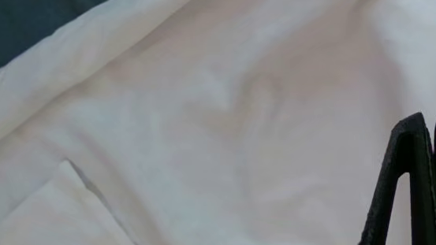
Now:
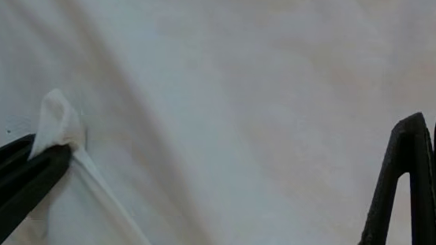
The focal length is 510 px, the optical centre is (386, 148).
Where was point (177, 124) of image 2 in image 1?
[128, 167]
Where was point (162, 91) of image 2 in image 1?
[118, 150]
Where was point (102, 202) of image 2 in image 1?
[91, 233]
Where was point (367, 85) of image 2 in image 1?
[223, 112]
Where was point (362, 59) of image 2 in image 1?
[218, 99]
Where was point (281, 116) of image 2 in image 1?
[184, 144]
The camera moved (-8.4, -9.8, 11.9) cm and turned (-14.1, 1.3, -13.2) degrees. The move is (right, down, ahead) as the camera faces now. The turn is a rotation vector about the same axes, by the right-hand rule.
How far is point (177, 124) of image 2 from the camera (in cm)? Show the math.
Match in image 1: (128, 167)
Lens distortion: small
Corrected for the turn = (128, 167) rotated by (14.1, -1.3, 13.2) degrees = (121, -24)
Parallax in y = -24 - 124 = -148 px
Pixels from centre = -24 - 148 = -172 px
Depth = (focal length * move down - pixels from centre * move ahead) / parallax = (510 * (-9.8) - (-172) * 11.9) / (-148) = (-4998 - (-2046.8)) / (-148) = -2951.2 / (-148) = 19.9 cm
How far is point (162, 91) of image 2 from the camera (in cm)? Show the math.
Match in image 1: (118, 150)
Lens distortion: small
Corrected for the turn = (118, 150) rotated by (14.1, -1.3, 13.2) degrees = (112, -45)
Parallax in y = -45 - 91 = -136 px
Pixels from centre = -45 - 148 = -193 px
Depth = (focal length * move down - pixels from centre * move ahead) / parallax = (510 * (-9.8) - (-193) * 11.9) / (-136) = (-4998 - (-2296.7)) / (-136) = -2701.3 / (-136) = 19.9 cm
